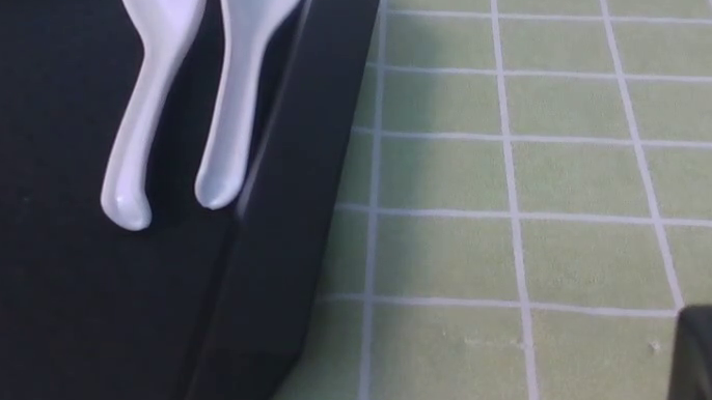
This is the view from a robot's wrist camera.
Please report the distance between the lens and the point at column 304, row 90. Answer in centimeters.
32cm or so.
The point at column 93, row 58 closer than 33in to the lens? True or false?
true
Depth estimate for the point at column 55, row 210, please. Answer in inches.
Looks like 12in.
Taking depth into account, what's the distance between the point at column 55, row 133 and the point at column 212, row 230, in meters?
Estimated: 0.08m.
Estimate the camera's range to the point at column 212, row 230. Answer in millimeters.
About 301mm.
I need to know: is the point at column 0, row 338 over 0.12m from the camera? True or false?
true
